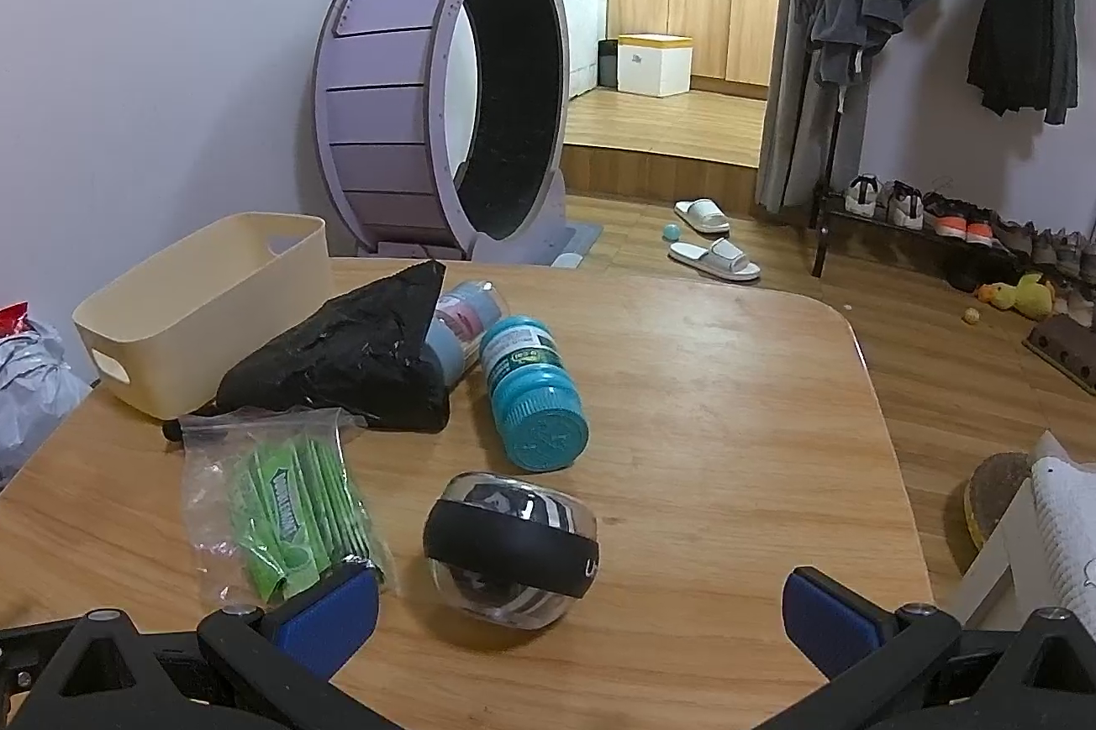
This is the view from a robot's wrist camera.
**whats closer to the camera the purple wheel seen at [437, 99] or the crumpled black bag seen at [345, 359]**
crumpled black bag

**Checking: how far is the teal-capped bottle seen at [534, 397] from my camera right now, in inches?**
12.4

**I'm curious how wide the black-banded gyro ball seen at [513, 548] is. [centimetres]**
6.8

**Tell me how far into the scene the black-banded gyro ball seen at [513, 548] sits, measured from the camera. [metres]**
0.220

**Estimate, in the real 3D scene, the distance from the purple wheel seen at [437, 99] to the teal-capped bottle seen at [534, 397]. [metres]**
0.917

